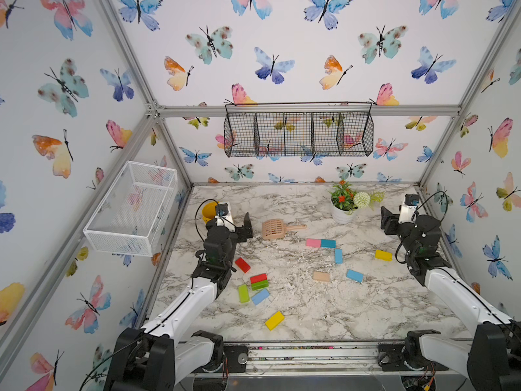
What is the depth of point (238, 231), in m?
0.741
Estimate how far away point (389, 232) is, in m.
0.770
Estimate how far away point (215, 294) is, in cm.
59.5
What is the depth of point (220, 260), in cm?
63.0
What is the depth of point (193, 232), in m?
1.063
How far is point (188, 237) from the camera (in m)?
1.041
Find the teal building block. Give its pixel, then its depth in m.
(357, 276), 0.919 m
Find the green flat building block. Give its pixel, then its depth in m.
(263, 283), 0.878 m
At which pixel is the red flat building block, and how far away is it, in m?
(261, 277), 0.927 m
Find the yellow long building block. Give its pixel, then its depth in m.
(274, 320), 0.826 m
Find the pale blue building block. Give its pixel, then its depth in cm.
(260, 296), 87.6 cm
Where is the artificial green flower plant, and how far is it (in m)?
(344, 199), 0.967 m
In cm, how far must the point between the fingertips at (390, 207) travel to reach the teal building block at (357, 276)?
28.6
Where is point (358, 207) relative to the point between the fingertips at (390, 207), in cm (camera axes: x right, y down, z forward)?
-7.3, 0.1, 13.4
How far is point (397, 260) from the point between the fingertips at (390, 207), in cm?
18.5
